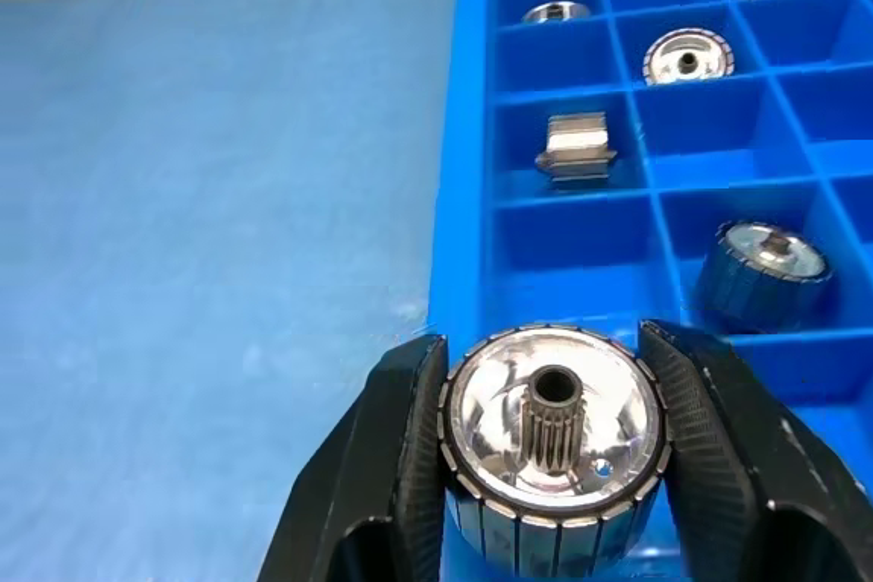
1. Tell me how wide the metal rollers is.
About 3.3 cm.
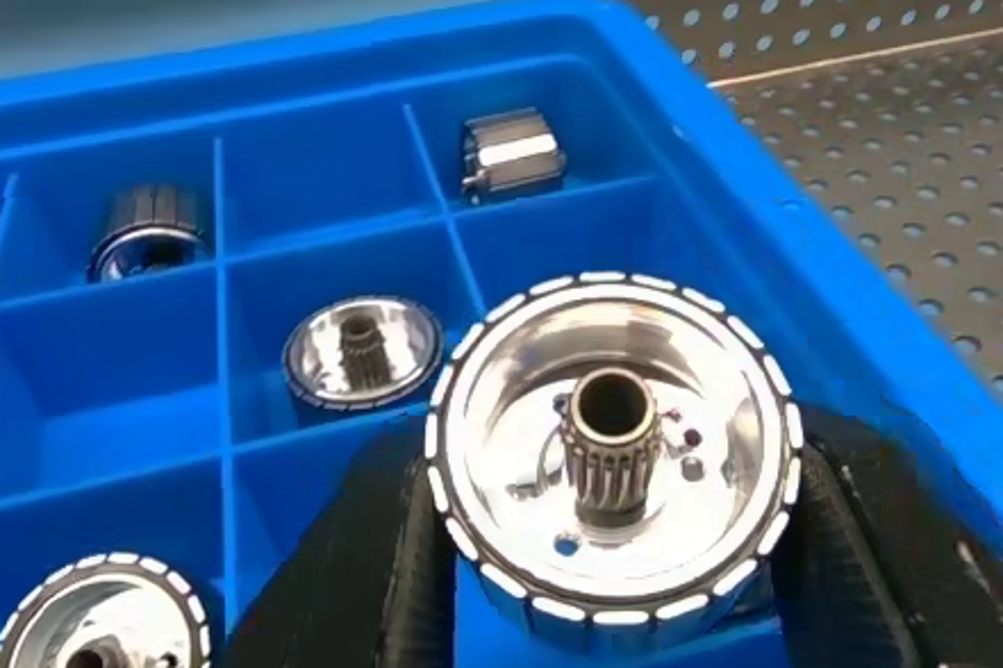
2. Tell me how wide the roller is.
About 3.7 cm.
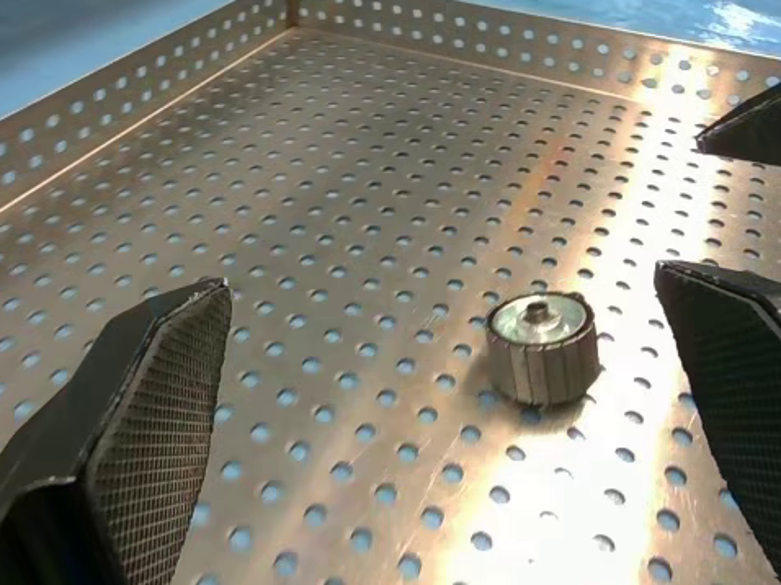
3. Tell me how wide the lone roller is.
About 3.6 cm.
